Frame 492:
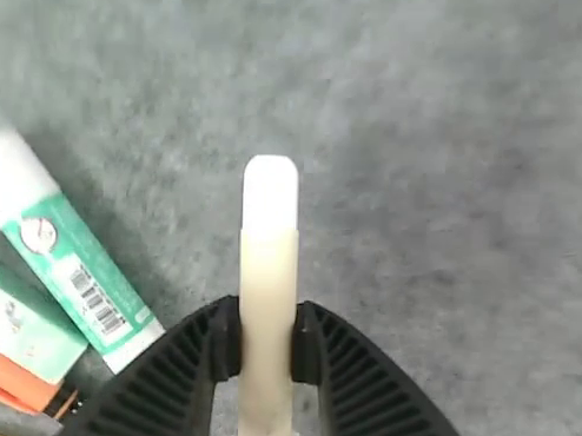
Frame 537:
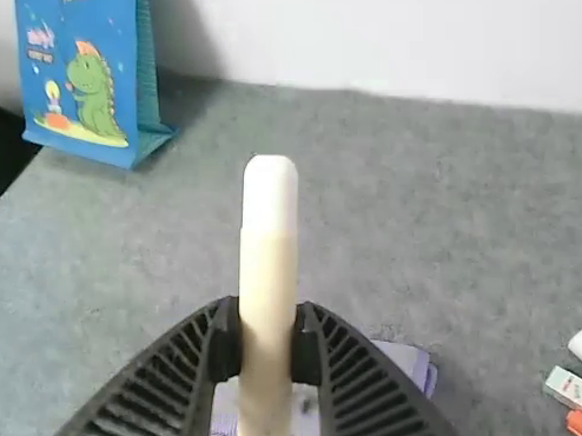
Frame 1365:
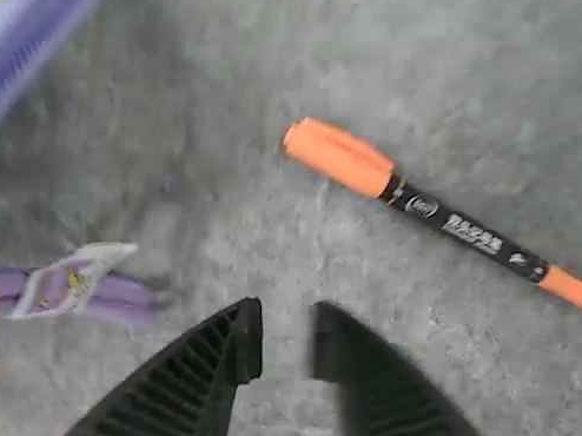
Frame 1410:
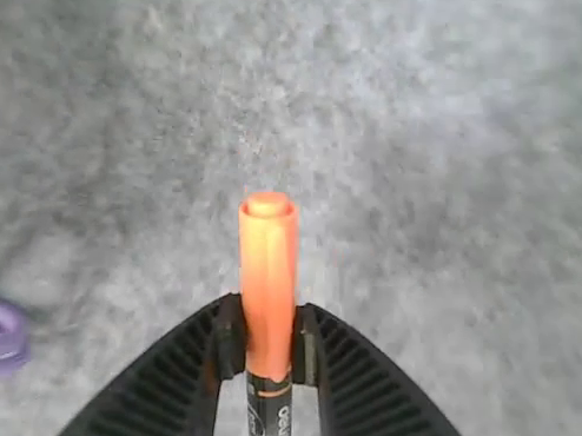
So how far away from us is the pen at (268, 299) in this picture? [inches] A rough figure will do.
4
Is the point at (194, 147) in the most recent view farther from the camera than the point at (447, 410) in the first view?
no
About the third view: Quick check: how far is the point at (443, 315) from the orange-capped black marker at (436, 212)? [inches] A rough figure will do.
2
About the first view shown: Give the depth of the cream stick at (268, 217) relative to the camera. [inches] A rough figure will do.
5
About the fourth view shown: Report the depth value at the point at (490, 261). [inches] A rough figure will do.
7
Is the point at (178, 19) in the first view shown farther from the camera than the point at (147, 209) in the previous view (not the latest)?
no
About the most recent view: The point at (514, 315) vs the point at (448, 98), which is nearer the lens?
point at (448, 98)
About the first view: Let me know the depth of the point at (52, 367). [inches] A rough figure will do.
6
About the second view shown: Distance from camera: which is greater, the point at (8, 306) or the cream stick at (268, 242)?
point at (8, 306)
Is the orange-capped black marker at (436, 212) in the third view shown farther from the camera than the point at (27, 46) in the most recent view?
yes
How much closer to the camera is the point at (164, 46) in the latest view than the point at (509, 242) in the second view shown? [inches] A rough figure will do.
11
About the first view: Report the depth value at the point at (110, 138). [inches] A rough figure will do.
7
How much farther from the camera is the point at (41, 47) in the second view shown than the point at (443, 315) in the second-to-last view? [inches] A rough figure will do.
20
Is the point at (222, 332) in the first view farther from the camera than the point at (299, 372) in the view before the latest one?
no
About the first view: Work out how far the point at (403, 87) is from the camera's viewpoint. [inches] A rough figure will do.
7
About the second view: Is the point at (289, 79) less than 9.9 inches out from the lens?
no
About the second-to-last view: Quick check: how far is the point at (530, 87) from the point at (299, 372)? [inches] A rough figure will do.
6
